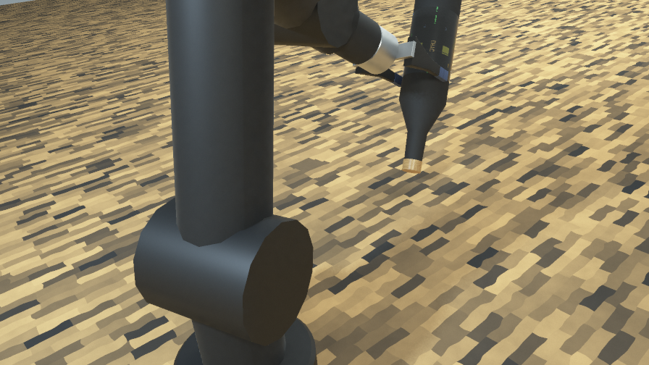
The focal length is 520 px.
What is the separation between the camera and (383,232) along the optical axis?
2.394ft

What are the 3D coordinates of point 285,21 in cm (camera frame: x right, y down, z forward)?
(-4.4, -18.1, 57.9)

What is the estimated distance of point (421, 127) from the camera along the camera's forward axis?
813mm

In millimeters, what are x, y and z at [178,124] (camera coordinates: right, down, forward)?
(-110, -43, 389)

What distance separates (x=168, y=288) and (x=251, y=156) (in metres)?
0.13

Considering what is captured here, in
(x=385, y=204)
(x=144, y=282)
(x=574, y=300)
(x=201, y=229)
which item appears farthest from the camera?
(x=385, y=204)

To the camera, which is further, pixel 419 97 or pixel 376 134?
pixel 376 134

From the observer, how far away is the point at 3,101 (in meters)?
1.48

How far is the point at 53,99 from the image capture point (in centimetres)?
145.3

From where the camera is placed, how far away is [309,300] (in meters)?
0.61

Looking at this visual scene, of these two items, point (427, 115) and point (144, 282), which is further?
point (427, 115)

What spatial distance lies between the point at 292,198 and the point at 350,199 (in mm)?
95

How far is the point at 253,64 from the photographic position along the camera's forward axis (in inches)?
14.82

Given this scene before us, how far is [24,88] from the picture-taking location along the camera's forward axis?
1583mm

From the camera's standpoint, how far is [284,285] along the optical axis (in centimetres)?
43.1

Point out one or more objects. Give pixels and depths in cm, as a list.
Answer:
- bottle (424, 85): 80.1 cm

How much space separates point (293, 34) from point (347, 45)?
93 mm

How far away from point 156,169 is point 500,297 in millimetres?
667
